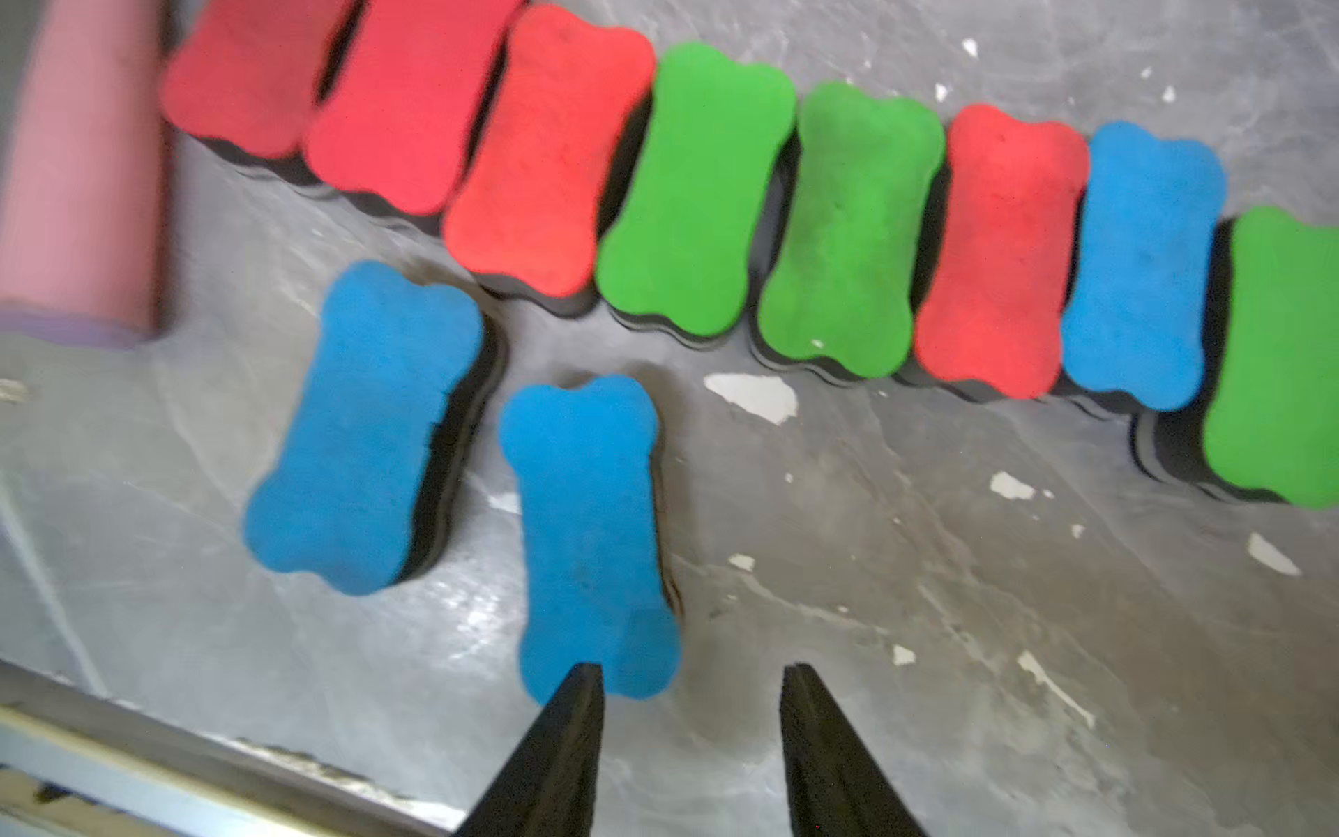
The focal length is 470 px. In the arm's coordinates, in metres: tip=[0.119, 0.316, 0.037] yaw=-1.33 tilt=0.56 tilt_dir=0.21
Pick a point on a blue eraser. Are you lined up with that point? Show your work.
Blue eraser: pixel (1132, 321)
Where the gripper would land: (684, 662)
Gap right in the image ≈ 0.115 m
Gap up in the image ≈ 0.079 m
Image right, in the arm's axes = (cos(yaw), sin(yaw)) = (cos(-1.33), sin(-1.33)) = (0.238, -0.971)
Image up, in the arm's axes = (-sin(yaw), cos(yaw)) = (0.971, 0.238)
Move = gap right × image right + gap up × image up = 0.115 × (0.238, -0.971) + 0.079 × (0.971, 0.238) = (0.104, -0.093) m
Target = tip + move = (0.119, 0.316) + (0.104, -0.093) = (0.223, 0.223) m
Length of the move = √(0.104² + (-0.093)²) = 0.140 m
Lined up (within 0.02 m)? 0.140 ≥ 0.02, so no
